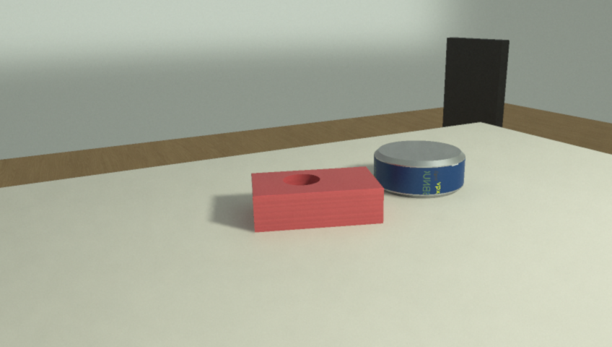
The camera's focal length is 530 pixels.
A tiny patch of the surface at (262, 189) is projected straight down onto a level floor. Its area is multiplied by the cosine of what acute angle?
0°

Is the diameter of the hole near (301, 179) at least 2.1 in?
no

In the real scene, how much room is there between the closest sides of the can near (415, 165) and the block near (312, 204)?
0.8 in

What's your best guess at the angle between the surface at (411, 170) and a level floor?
89°

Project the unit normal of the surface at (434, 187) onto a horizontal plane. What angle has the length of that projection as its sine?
90°

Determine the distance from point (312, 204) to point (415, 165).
4.4 in

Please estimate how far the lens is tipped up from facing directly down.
73°

